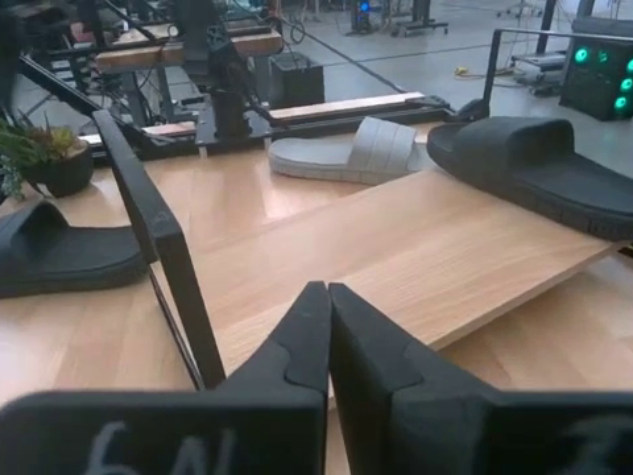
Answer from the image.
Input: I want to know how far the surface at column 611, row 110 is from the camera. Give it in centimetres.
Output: 304.1 centimetres
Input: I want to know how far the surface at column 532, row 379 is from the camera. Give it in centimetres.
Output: 29.8 centimetres
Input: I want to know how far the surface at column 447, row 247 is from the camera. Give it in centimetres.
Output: 35.6 centimetres
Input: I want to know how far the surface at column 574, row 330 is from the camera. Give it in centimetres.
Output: 33.3 centimetres
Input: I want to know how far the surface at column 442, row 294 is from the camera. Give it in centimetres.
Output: 30.8 centimetres
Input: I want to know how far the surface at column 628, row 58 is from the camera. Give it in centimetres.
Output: 285.9 centimetres
